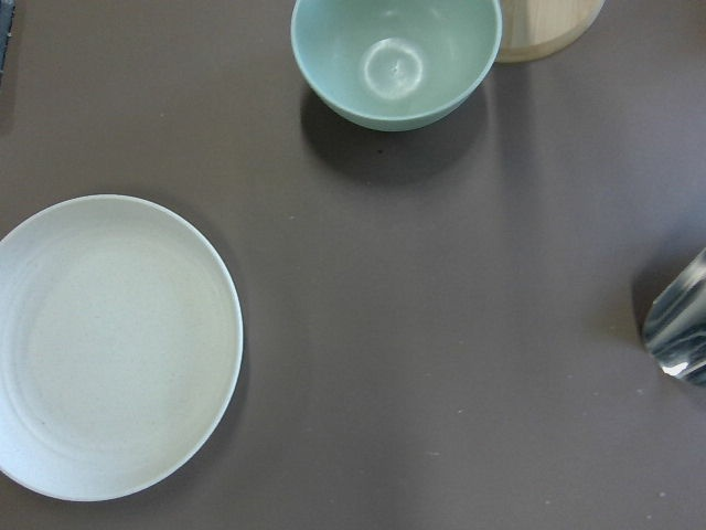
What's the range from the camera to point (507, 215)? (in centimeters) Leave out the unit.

35.4

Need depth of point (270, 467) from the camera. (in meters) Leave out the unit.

0.337

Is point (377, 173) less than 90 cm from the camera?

yes

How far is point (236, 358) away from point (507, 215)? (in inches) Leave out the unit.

8.2

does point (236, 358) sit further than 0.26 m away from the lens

yes

